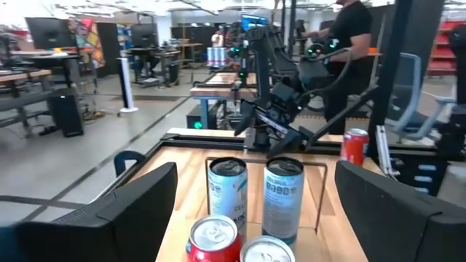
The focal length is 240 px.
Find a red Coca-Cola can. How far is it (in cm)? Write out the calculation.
Pixel: (214, 242)
Edge pixels: (189, 238), (240, 238)
Span in the image = 240 − 189 = 51 px
Real span ≈ 5.7 cm
Distance from the camera = focal length × real span ÷ span in the image = 240 × 5.7 ÷ 51 = 26.8 cm
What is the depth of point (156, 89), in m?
5.273
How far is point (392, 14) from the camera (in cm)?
60.6
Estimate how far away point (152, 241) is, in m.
0.082
